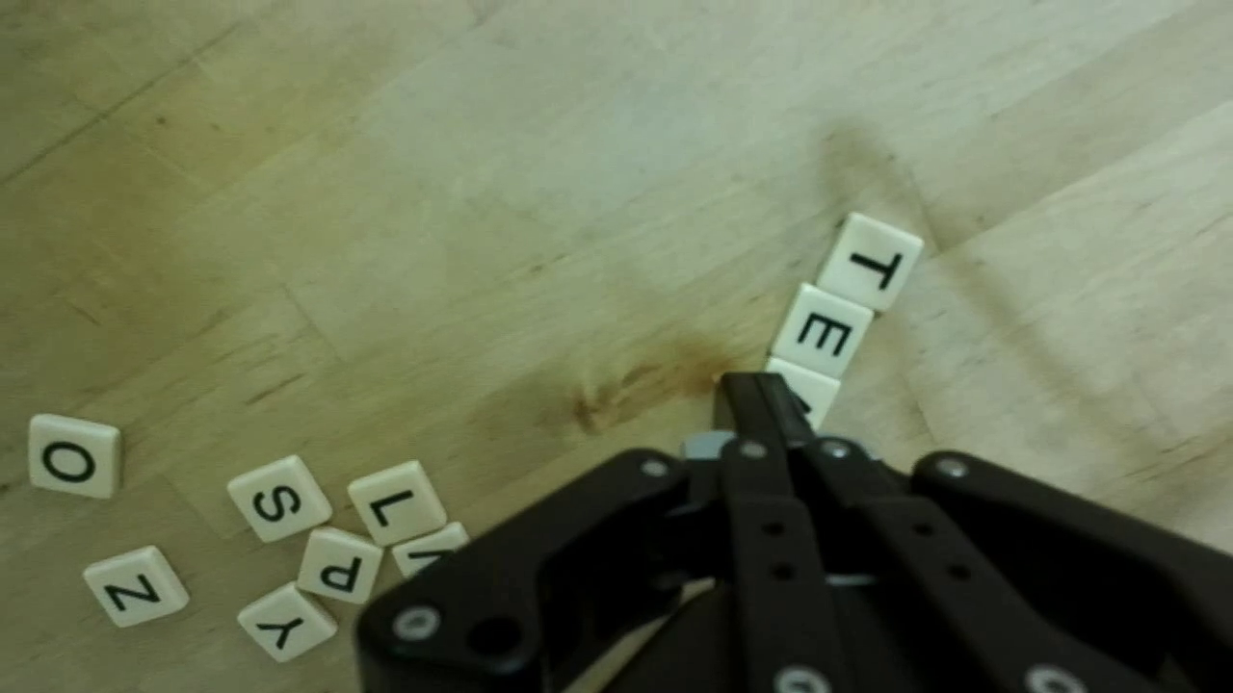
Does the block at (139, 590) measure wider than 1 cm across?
Yes
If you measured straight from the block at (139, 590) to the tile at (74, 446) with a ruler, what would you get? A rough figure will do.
Straight line: 4 cm.
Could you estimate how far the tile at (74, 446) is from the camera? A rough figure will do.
It's about 17 cm away.
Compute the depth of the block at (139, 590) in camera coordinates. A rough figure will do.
Close to 18 cm.
